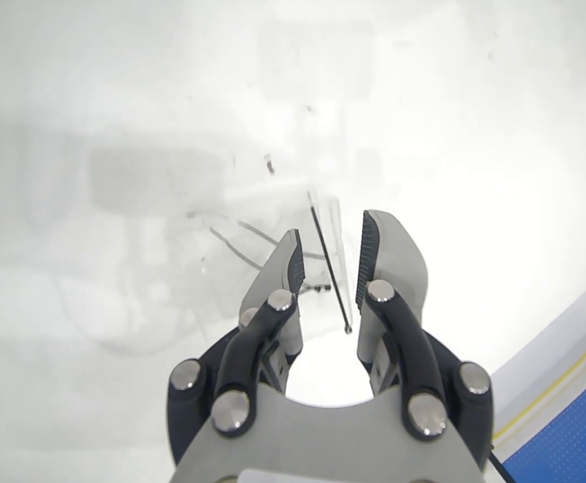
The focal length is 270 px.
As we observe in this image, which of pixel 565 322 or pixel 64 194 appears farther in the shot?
pixel 565 322

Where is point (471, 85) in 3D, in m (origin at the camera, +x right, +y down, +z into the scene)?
(0.130, -0.114, 0.170)

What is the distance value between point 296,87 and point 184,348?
198mm

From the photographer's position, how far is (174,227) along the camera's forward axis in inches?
6.66

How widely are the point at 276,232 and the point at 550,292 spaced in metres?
0.35

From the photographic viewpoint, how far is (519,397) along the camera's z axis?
184.0 centimetres

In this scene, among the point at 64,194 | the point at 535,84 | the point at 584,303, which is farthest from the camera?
the point at 584,303

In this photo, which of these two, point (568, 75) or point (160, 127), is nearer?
point (160, 127)

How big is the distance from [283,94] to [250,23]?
3.9 centimetres

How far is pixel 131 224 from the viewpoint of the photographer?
0.16 m

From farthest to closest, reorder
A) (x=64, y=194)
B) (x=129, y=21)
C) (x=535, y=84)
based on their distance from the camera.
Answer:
1. (x=535, y=84)
2. (x=64, y=194)
3. (x=129, y=21)

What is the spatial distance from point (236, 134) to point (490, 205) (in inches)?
8.71

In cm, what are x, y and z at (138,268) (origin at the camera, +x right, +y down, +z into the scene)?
(-9.8, 1.7, 17.5)

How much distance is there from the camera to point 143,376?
0.21 meters

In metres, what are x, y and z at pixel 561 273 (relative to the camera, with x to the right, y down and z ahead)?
(0.328, 0.040, 0.277)

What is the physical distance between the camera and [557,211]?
238 mm

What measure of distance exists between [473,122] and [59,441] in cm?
42.1

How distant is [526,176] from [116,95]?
12.40 inches

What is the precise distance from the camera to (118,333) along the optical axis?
189 millimetres

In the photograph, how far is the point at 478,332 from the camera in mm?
277

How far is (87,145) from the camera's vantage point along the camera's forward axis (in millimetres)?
144

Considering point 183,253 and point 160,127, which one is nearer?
point 160,127

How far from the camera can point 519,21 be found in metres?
0.16
